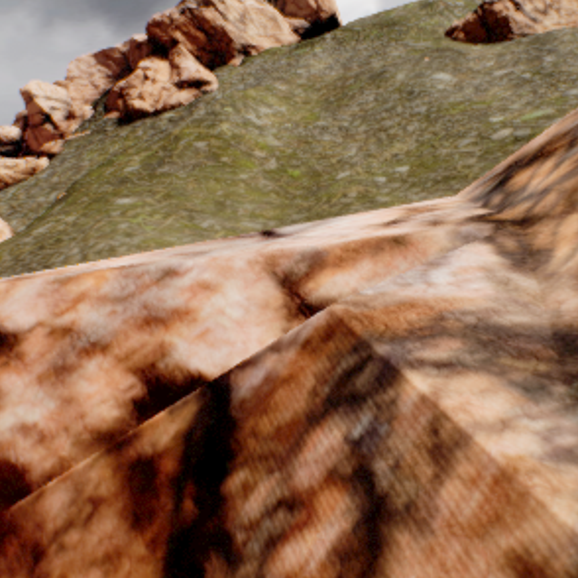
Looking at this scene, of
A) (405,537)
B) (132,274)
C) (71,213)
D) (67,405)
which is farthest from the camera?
(71,213)

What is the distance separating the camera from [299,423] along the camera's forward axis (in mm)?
3095

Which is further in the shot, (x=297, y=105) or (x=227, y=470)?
(x=297, y=105)

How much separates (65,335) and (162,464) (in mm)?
1533

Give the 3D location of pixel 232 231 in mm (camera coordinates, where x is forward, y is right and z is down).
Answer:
(28366, -2419, -2682)

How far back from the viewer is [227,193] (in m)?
33.4

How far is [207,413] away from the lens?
11.3ft

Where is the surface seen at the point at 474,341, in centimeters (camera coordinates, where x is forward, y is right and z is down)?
(301, 91, 25)

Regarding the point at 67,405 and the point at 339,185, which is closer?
the point at 67,405

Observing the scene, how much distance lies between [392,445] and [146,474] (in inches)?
57.8

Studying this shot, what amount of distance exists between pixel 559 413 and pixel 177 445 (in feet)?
6.41

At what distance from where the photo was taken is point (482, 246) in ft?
12.9

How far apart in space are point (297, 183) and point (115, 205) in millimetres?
9792

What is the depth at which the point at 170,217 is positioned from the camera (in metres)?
29.5

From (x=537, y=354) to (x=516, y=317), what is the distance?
326 mm

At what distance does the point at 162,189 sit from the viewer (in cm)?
3390

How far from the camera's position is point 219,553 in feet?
10.1

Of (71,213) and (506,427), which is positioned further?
(71,213)

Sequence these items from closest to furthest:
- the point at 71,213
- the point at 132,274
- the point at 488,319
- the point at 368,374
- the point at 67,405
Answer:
the point at 368,374
the point at 488,319
the point at 67,405
the point at 132,274
the point at 71,213

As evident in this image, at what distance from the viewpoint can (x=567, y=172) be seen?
439 centimetres

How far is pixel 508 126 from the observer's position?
3299 cm

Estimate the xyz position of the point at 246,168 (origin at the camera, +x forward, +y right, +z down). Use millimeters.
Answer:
(37277, -2417, -7274)

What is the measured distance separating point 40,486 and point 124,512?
2.89ft
